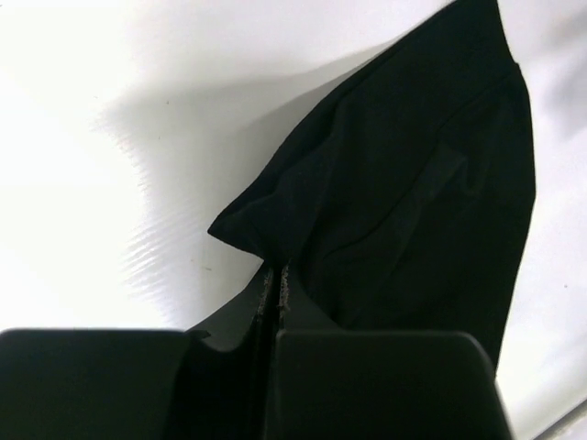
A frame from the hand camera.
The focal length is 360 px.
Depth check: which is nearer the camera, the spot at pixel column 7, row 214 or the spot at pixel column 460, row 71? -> The spot at pixel column 7, row 214.
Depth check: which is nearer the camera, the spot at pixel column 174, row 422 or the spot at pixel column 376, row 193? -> The spot at pixel column 174, row 422.
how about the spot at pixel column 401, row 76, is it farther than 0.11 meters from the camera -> Yes.
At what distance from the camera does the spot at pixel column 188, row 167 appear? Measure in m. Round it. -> 0.22 meters.
